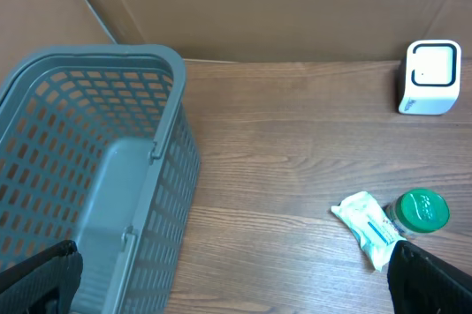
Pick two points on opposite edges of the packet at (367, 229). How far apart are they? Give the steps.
Real size ≈ 6.4 cm
Endpoints: (356, 238), (386, 215)
Size in pixels = sqrt((386 - 356)^2 + (238 - 215)^2) = 38 px
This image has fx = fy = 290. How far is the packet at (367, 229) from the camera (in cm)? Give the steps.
Depth = focal length * real size / size in pixels = 290 * 6.4 / 38 = 48.8 cm
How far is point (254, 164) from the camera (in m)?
0.609
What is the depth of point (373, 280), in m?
0.479
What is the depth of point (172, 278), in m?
0.532
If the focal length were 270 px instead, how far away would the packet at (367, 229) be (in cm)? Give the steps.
Depth = focal length * real size / size in pixels = 270 * 6.4 / 38 = 45.5 cm
